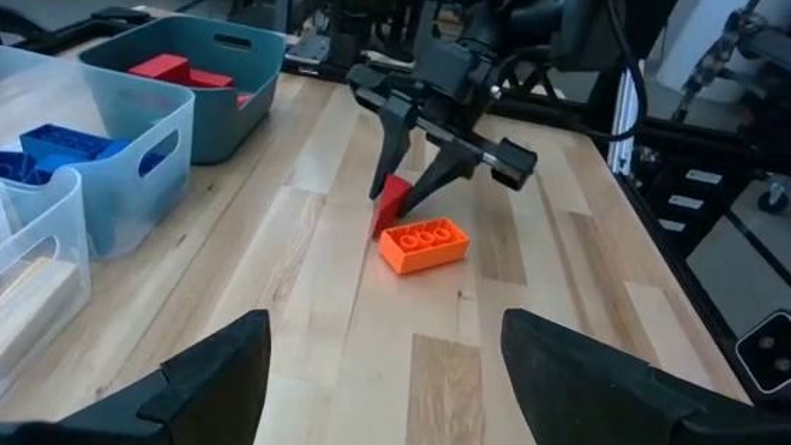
Query: Moving the center of a region of interest from the blue brick at [51, 140] over to the smooth red block at [397, 187], is the horizontal move to the right or left?
Result: right
Query: If this photo were printed on thin paper and viewed through the back against a light, would the blue brick at [51, 140] appear to the left or right of the smooth red block at [397, 187]?
Result: right
